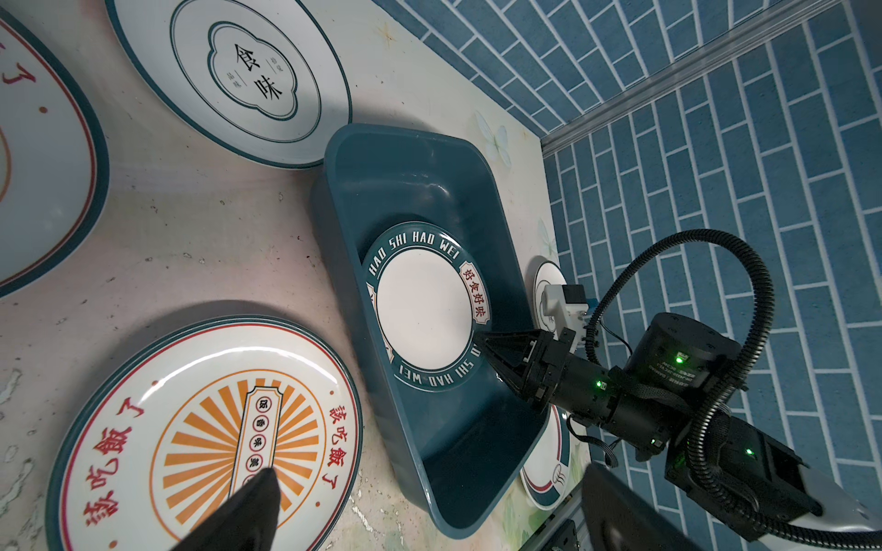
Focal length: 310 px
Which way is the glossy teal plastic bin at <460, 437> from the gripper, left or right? right
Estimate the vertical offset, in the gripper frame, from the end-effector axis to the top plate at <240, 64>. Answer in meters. 0.140 m up
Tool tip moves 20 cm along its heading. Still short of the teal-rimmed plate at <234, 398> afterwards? no
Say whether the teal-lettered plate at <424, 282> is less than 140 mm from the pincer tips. no
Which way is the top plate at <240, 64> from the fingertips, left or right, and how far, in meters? 0.159 m to the left
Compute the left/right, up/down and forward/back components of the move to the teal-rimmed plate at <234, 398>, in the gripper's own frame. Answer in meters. 0.143 m to the left; 0.075 m down; 0.116 m forward
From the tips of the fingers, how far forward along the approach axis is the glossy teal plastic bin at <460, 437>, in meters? 0.213 m
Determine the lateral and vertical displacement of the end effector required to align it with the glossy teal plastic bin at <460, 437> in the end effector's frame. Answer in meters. 0.043 m to the right; 0.228 m down
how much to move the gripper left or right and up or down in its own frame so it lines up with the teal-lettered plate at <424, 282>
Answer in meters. 0.002 m to the left; 0.057 m down
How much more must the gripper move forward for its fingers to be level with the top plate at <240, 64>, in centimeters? 26.4 cm
